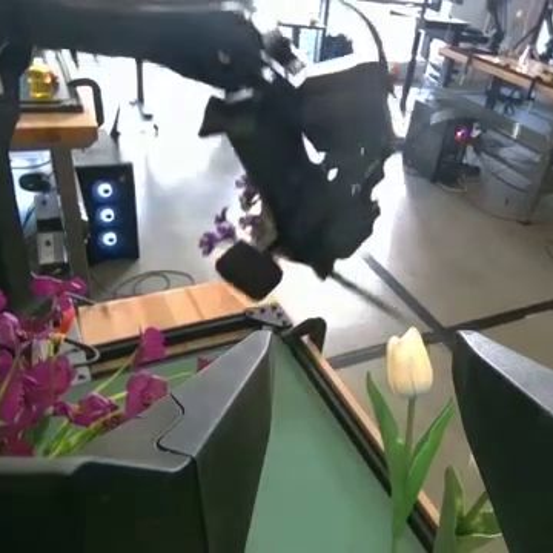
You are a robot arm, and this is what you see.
Q: If you pull the leaf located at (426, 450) toward the centre of the photo, on which side of it are you, right or left?
Options: right | left
A: left
Q: After the wrist spins the camera 180 degrees about its viewing axis, where does the leaf appear, left or right?
Options: right | left
A: left
